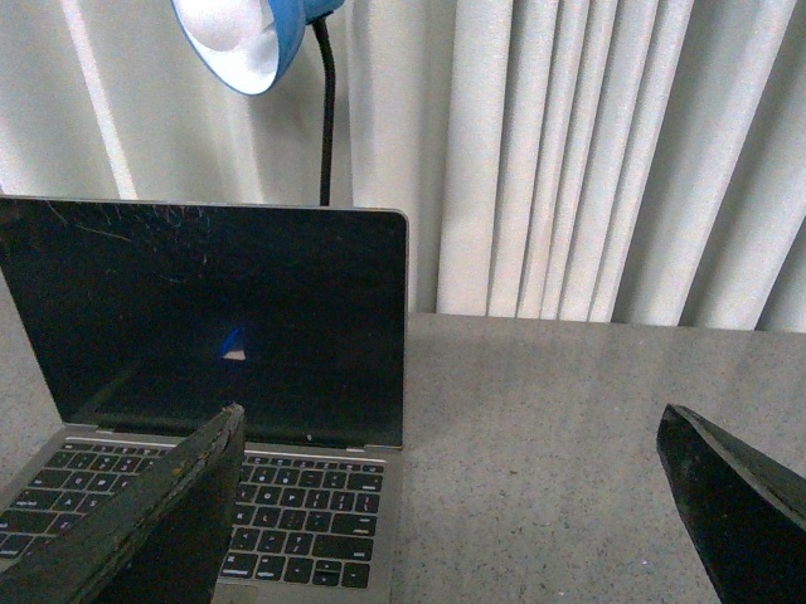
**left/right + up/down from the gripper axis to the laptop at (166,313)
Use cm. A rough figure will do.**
19 to the left, then 12 down

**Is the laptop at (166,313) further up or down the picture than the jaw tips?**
up

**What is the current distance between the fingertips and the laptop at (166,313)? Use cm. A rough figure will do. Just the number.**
33

